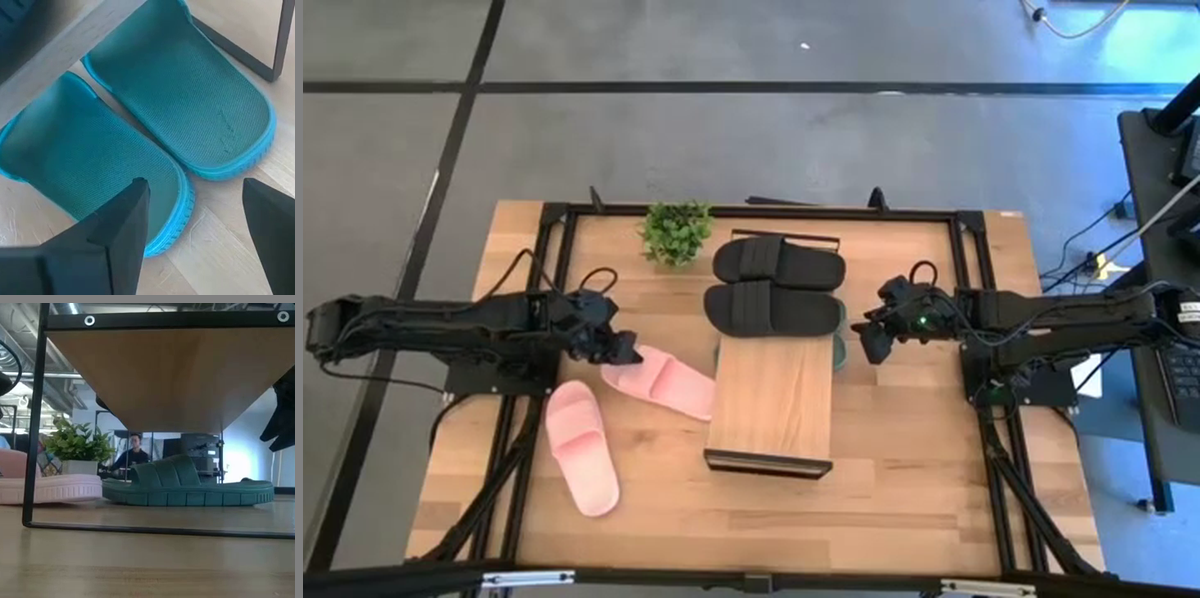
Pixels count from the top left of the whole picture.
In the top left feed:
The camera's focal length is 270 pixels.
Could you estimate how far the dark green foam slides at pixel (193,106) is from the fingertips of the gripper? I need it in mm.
113
